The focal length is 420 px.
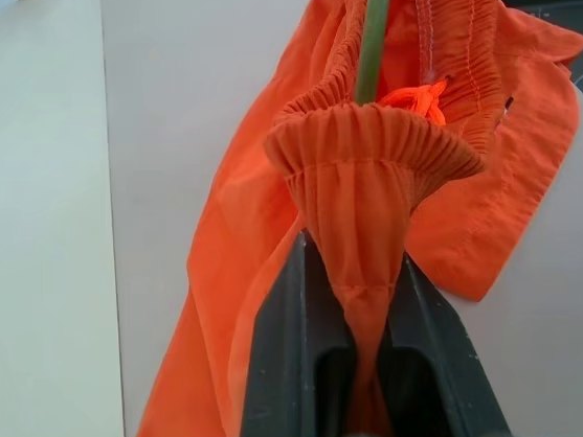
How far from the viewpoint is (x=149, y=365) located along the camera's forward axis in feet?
0.967

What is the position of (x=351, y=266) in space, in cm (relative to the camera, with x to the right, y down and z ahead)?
(0.9, 0.7, 6.3)

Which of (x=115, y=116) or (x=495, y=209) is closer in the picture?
(x=495, y=209)

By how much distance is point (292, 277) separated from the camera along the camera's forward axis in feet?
0.228

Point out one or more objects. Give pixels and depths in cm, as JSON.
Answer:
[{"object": "gathered waistband", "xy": [368, 159], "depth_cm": 6.2}]

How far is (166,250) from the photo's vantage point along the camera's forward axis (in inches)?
13.20

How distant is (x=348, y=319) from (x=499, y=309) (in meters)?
0.222

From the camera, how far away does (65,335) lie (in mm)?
324

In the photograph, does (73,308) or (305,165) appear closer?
(305,165)

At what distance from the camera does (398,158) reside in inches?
2.50

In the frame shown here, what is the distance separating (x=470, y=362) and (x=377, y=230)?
0.024 meters

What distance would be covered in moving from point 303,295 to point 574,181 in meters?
0.287

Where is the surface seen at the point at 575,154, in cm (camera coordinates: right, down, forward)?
(20.1, -4.6, 28.4)

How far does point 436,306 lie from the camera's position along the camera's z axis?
0.065 meters

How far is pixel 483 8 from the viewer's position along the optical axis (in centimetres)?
10.9

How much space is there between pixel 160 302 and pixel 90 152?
191mm

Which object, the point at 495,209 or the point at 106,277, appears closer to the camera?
the point at 495,209

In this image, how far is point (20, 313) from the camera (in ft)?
1.128
